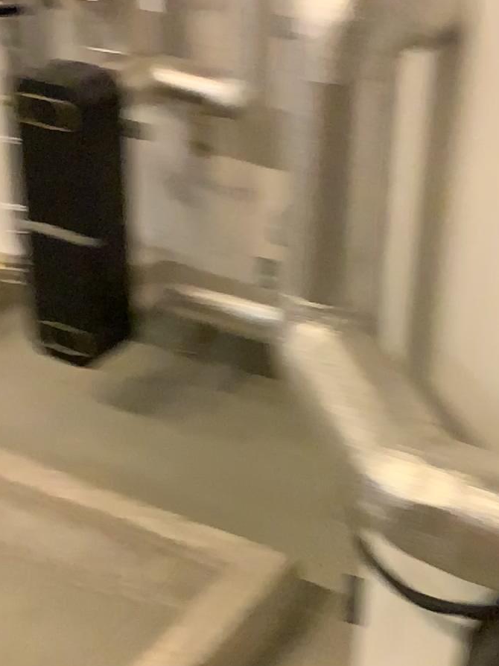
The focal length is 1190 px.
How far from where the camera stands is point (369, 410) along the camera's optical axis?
114 centimetres

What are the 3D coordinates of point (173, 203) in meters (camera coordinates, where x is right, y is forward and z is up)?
(-0.17, 2.72, 0.29)

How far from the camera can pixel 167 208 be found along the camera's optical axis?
2731 millimetres

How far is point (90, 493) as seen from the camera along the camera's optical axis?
87.9 inches

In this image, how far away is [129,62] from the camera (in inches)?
102

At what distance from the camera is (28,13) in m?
2.74

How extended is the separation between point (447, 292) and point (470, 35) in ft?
0.82

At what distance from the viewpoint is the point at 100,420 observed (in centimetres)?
267

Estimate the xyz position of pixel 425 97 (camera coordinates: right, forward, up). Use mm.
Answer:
(168, 1149, 225)

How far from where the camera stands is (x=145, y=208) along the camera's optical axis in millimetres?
2751

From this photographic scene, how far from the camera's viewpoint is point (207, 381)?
2894 mm

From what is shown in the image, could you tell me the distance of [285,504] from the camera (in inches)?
94.5

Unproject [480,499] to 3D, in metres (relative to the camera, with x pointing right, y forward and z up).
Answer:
(0.20, 1.01, -0.14)
